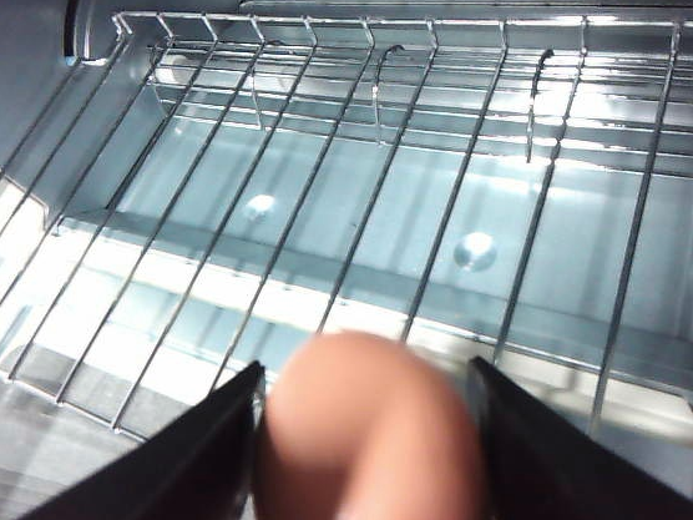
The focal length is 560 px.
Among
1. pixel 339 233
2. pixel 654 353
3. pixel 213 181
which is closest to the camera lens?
pixel 654 353

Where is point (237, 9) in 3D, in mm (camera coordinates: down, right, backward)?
(-153, -66, -342)

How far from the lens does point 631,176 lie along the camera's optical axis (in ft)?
0.719

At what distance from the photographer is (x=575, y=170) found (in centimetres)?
22.8

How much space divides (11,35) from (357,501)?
0.241 metres

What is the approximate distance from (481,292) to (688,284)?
7.1 centimetres

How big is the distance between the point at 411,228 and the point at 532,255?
0.169 feet

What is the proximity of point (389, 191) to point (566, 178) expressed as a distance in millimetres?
75

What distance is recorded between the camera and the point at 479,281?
0.714ft

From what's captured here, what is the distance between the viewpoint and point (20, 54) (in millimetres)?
240

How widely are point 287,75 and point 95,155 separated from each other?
0.103 metres

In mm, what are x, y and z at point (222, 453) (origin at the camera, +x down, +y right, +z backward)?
(32, -20, -95)

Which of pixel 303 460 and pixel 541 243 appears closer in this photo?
pixel 303 460

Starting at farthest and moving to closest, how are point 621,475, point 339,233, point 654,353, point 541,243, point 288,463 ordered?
point 339,233 > point 541,243 > point 654,353 > point 288,463 > point 621,475

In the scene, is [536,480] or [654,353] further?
[654,353]

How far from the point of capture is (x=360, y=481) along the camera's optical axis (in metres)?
0.091

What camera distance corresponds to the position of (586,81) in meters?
0.228

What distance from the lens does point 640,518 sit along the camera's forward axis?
6.7 centimetres

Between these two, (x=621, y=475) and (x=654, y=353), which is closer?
(x=621, y=475)

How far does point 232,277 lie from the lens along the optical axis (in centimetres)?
22.0

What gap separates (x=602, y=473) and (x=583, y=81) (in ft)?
0.639

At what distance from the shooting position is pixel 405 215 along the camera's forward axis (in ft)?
0.803

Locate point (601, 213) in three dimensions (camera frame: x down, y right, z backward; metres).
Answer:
(-0.018, 0.099, -0.216)
